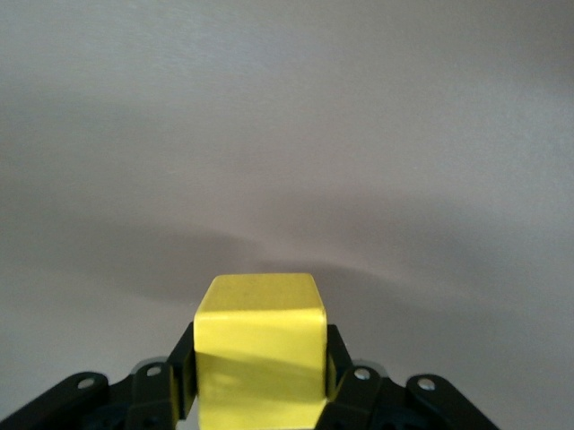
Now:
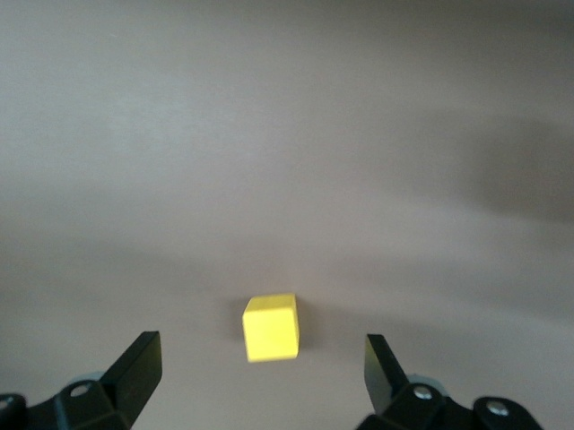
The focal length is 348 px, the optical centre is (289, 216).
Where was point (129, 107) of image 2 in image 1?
out of view
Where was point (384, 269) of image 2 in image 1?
[489, 211]
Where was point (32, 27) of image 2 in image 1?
out of view
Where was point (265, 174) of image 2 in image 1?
[303, 18]
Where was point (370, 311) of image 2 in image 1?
[453, 277]
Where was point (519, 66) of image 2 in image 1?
out of view
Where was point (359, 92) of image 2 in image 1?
out of view
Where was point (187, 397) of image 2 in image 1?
hidden
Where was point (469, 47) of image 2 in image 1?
out of view
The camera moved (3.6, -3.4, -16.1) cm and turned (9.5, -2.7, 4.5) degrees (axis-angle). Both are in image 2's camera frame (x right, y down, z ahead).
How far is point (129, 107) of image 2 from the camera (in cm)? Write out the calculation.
Same point in image 1: out of view, so can't triangulate
Estimated depth ≈ 37.7 cm
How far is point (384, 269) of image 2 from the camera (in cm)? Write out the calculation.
Same point in image 1: (489, 211)
Lens distortion: small
Without the rotation = (489, 211) rotated by (-9.5, 2.7, -4.5) degrees = (514, 253)
Parallax in x = 514 − 384 = 130 px
Pixels from centre = 514 − 289 = 225 px
Depth = (focal length × move right − pixels from centre × move ahead) ÷ parallax = (348 × 3.6 − 225 × (-16.1)) ÷ 130 = (1252.8 − (-3622.5)) ÷ 130 = 4875.3 ÷ 130 = 37.5 cm
